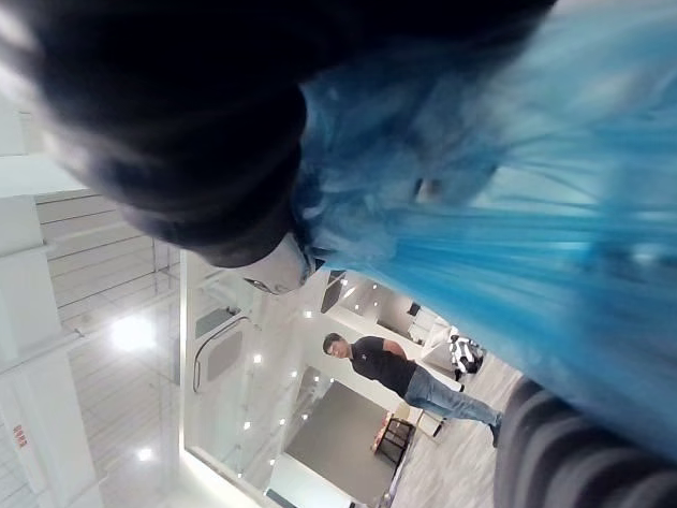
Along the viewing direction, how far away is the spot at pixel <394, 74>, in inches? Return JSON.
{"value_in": 2.6}
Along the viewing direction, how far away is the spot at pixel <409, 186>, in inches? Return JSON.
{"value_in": 2.8}
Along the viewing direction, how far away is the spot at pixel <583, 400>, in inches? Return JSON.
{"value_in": 2.5}
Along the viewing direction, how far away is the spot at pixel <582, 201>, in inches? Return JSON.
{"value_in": 2.5}
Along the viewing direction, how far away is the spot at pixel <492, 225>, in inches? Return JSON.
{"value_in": 2.6}
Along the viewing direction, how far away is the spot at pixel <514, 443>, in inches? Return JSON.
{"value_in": 2.5}
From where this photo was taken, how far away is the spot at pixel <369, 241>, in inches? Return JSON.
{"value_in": 3.5}
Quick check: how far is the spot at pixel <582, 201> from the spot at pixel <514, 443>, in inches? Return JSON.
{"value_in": 1.9}
